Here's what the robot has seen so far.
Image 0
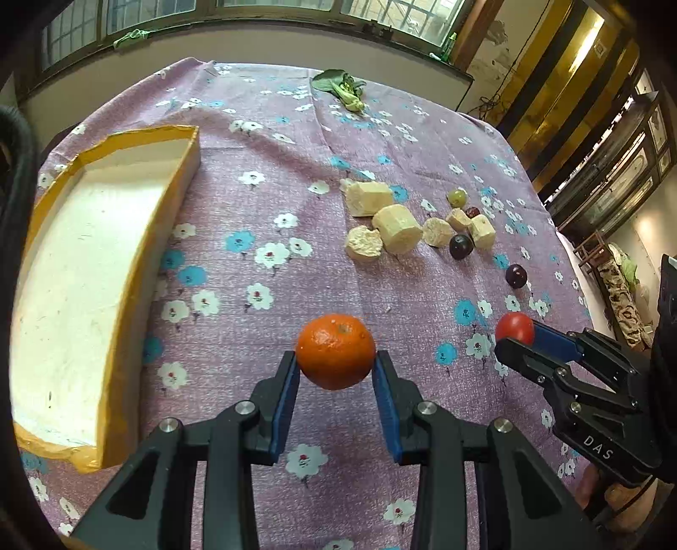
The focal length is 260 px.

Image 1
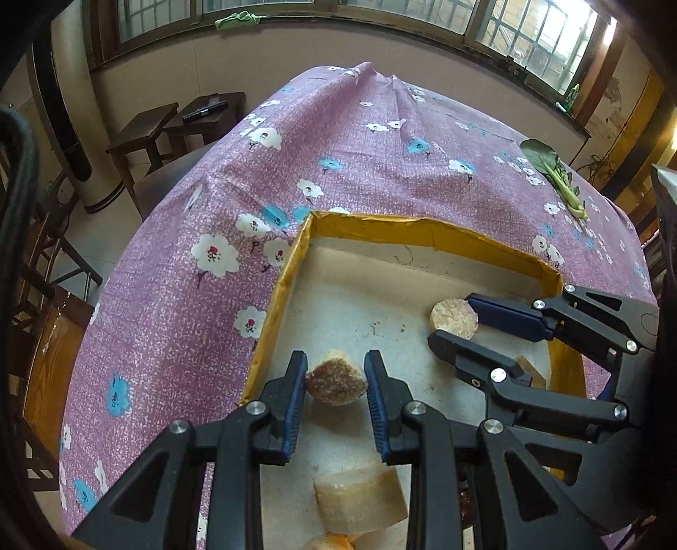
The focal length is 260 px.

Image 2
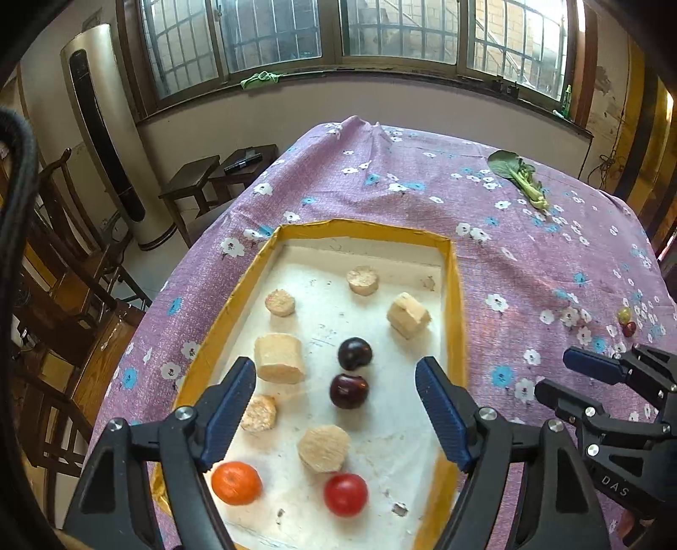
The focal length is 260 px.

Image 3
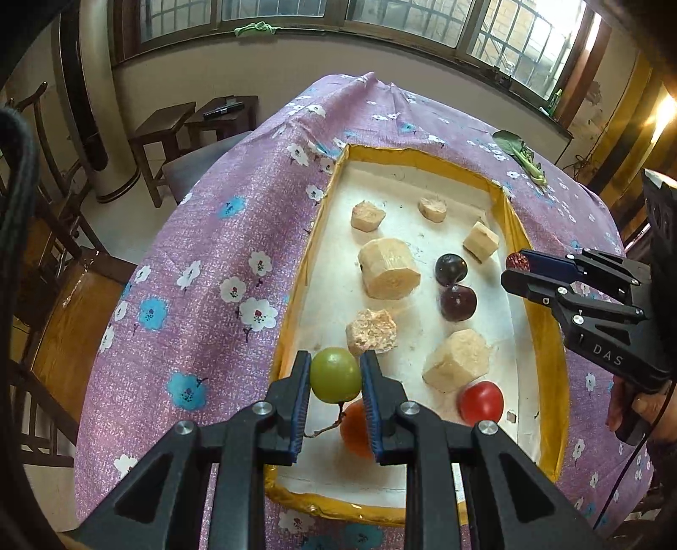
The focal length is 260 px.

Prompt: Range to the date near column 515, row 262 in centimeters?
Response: Roughly 16.1 cm from the viewpoint.

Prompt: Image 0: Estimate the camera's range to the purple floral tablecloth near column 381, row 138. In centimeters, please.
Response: Approximately 33.2 cm.

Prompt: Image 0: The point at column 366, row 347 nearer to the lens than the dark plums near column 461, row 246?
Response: Yes

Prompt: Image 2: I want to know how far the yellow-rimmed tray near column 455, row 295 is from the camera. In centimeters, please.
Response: 20.0 cm or so.

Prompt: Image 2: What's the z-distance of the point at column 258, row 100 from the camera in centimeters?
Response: Looks like 103.8 cm.

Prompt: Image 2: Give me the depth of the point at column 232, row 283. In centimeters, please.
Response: About 25.4 cm.

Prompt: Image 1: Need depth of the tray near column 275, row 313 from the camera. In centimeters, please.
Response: Maybe 11.0 cm.

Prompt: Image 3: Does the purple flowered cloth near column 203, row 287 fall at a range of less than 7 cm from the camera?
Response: No

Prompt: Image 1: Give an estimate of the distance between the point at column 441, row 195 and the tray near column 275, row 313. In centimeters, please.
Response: Roughly 18.5 cm in a straight line.

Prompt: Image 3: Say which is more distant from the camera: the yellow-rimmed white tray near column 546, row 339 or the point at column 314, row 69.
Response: Probably the point at column 314, row 69.

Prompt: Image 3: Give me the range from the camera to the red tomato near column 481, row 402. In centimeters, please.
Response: 13.0 cm or so.

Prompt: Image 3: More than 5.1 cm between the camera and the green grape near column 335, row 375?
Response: Yes

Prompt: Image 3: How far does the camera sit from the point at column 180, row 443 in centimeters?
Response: Roughly 5.4 cm.

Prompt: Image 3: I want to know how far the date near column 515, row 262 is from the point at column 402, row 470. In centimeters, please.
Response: 16.5 cm

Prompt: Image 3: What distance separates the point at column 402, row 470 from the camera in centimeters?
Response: About 12.6 cm from the camera.

